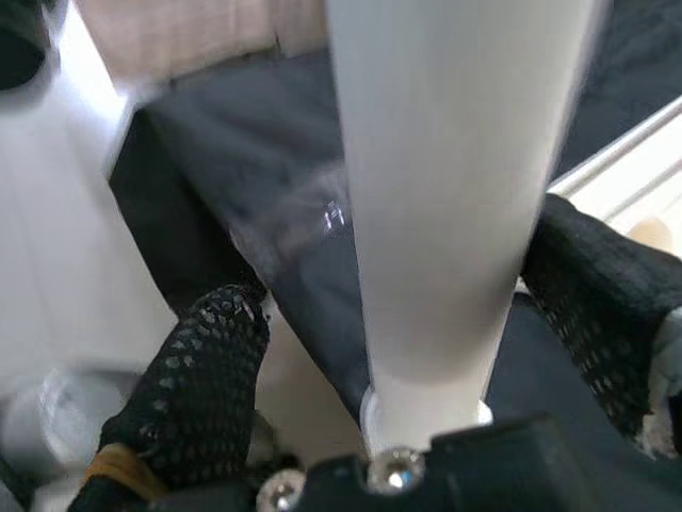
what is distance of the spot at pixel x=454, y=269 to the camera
About 7.8cm from the camera.

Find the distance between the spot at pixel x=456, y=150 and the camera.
The depth is 6.5cm.

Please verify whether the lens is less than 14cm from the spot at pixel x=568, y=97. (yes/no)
yes

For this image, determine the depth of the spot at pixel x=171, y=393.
Looks like 6.8cm.

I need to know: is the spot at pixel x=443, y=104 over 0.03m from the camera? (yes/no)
yes

